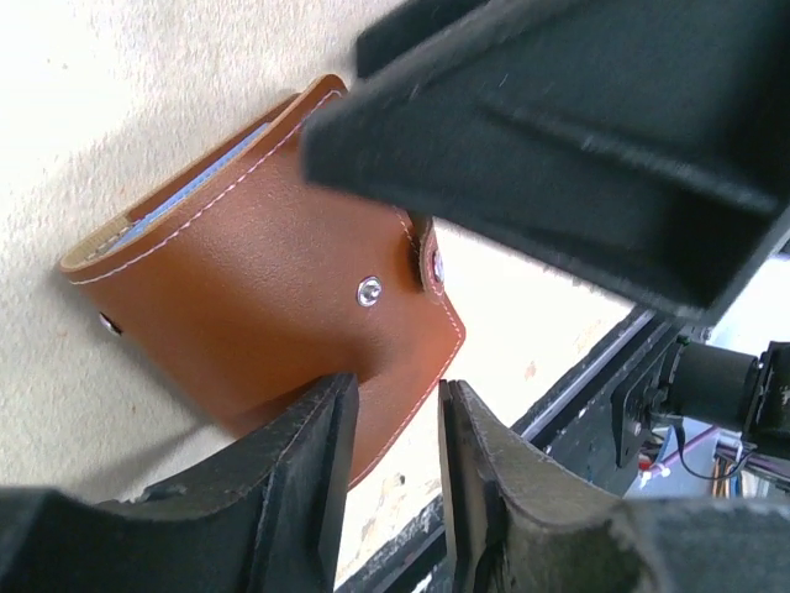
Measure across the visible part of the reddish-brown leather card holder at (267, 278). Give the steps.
True size: about 10.0 cm
Edges: (193, 165), (388, 446)
Size in pixels = sqrt((388 - 193)^2 + (446 - 165)^2) = 342 px
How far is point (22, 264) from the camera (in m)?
0.106
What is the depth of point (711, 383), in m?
0.402
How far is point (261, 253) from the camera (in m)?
0.126
